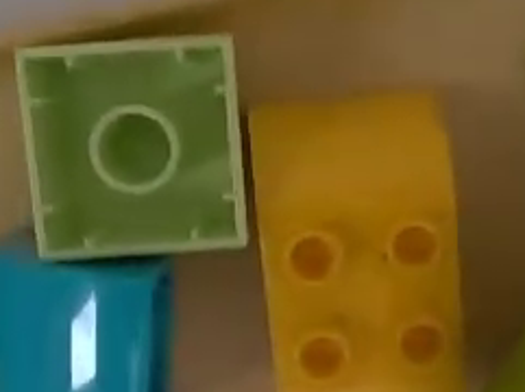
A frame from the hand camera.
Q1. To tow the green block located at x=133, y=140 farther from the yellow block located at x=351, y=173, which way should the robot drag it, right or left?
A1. left

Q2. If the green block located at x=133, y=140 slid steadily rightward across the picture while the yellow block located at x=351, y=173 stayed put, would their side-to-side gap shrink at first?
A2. yes

